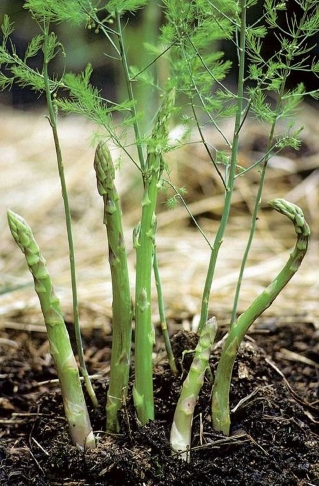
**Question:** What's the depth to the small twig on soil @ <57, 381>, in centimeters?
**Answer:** The small twig on soil @ <57, 381> appears at a camera distance of 88.3 cm.

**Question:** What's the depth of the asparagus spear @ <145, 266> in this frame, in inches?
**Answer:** The asparagus spear @ <145, 266> sits 26.8 in from the camera.

